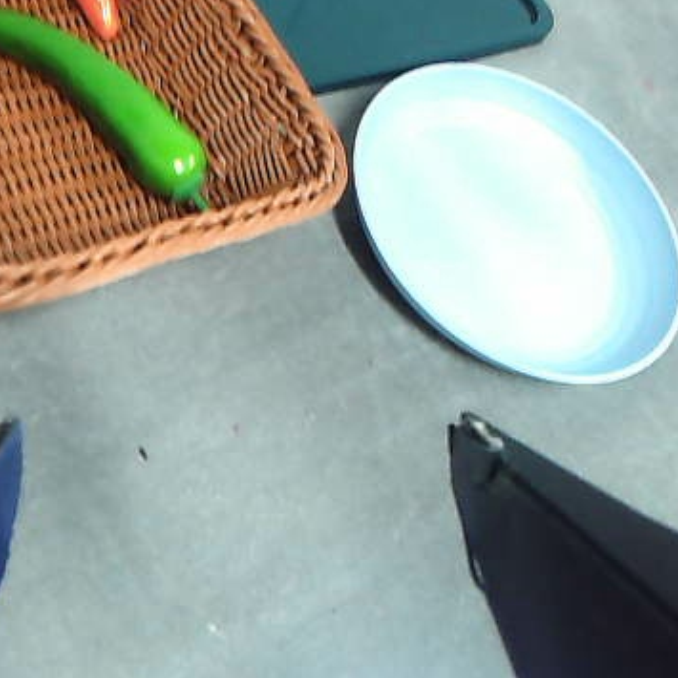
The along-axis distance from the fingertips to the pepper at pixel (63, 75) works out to 29.4 centimetres.
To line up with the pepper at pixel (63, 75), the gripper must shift left.
